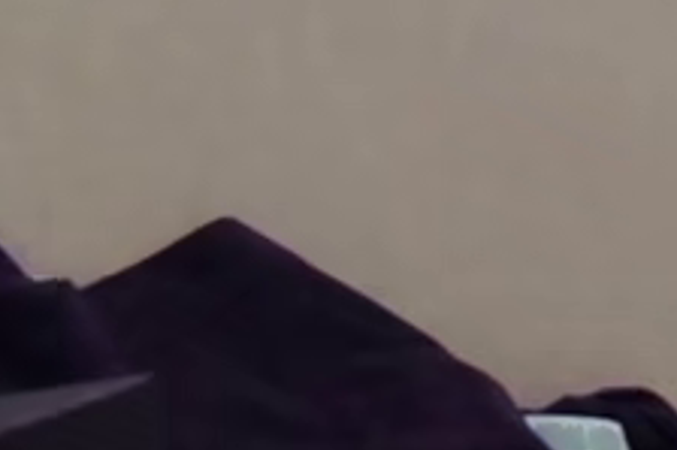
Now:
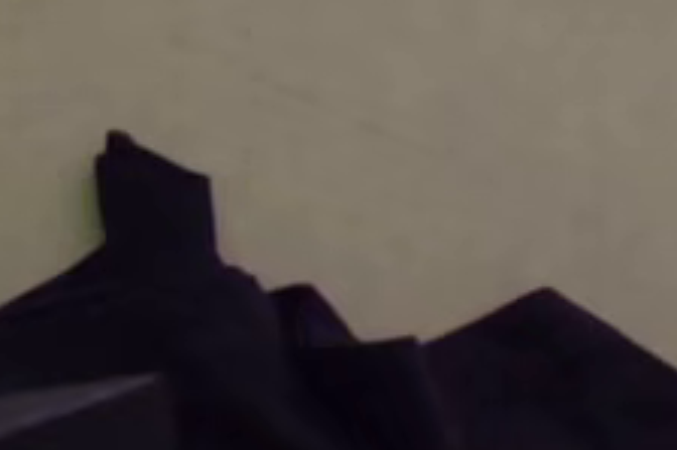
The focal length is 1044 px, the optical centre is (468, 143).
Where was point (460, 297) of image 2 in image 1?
[143, 233]
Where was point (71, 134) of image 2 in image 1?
out of view
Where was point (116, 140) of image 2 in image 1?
out of view
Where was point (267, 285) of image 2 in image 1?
out of view
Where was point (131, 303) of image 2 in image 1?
out of view
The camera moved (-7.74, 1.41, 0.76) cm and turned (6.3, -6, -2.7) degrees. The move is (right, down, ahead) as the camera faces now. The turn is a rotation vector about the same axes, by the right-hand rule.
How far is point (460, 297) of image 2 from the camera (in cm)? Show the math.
In image 1: (143, 233)
Lens distortion: too large to triangulate
Depth by eye ≈ 35.5 cm
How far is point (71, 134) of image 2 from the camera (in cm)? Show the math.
In image 1: out of view, so can't triangulate
Depth by eye ≈ 31.7 cm
